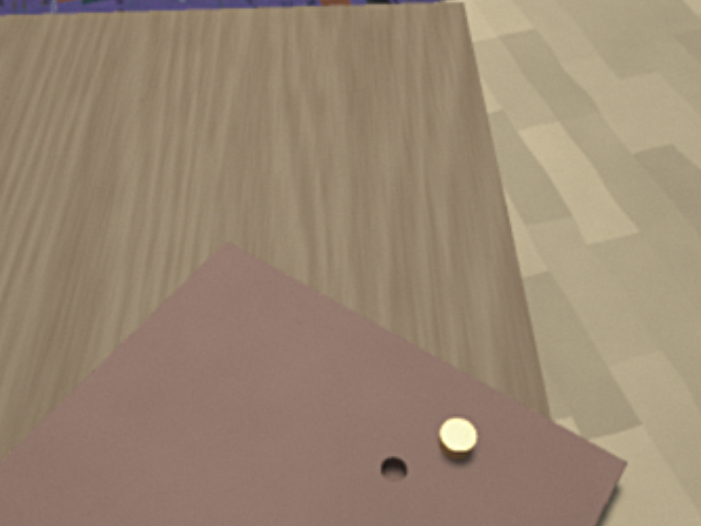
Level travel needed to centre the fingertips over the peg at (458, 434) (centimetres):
6.0
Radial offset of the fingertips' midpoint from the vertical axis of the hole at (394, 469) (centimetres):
4.1
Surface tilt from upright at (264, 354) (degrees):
90
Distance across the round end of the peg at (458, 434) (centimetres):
1.0
